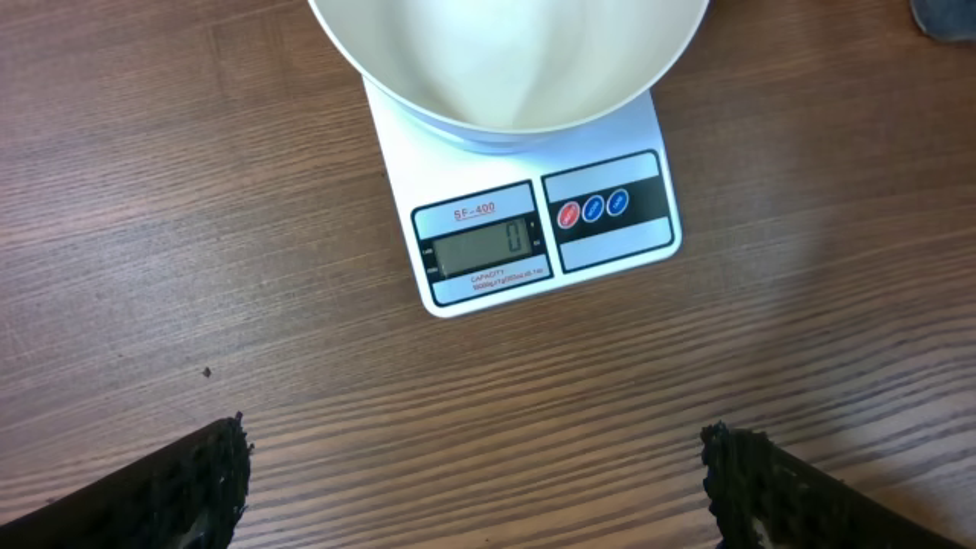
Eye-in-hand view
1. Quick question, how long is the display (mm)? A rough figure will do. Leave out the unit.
50
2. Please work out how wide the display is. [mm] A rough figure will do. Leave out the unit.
21
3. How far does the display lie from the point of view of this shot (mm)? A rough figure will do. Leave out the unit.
270
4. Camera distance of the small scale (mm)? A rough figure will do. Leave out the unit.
272
